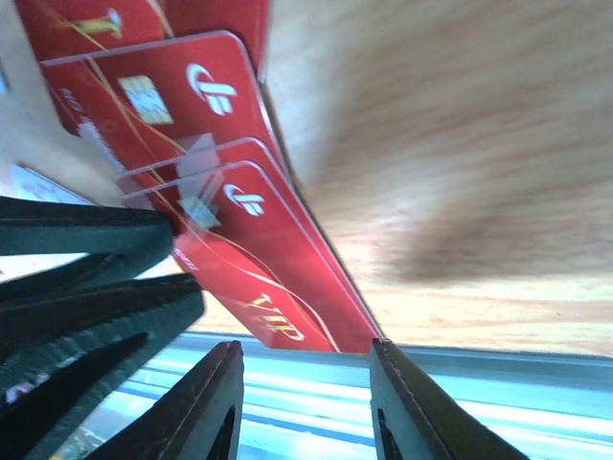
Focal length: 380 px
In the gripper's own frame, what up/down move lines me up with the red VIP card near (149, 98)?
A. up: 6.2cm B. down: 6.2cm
A
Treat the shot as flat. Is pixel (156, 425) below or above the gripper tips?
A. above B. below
B
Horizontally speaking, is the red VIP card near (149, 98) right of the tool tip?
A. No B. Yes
A
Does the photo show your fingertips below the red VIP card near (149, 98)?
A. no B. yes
B
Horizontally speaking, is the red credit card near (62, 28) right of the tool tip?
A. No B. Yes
A
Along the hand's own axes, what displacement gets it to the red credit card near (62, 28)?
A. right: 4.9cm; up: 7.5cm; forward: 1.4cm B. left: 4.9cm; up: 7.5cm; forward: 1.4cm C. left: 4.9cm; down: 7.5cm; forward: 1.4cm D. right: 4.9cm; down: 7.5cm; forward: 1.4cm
B
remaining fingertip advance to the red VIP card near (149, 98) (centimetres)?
1.4cm
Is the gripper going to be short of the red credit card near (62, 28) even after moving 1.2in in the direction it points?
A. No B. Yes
A
